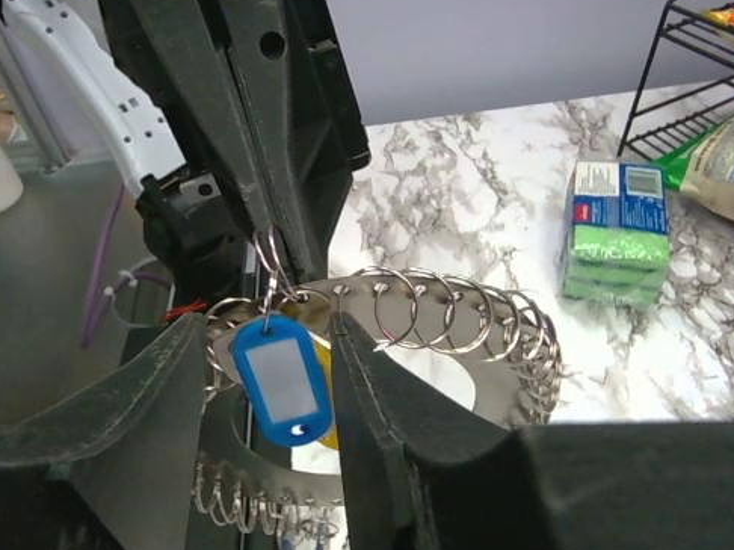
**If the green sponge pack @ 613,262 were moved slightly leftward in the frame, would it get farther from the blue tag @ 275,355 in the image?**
No

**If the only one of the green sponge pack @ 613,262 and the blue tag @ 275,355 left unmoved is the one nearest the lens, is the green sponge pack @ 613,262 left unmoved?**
No

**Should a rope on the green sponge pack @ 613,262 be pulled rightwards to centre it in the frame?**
No

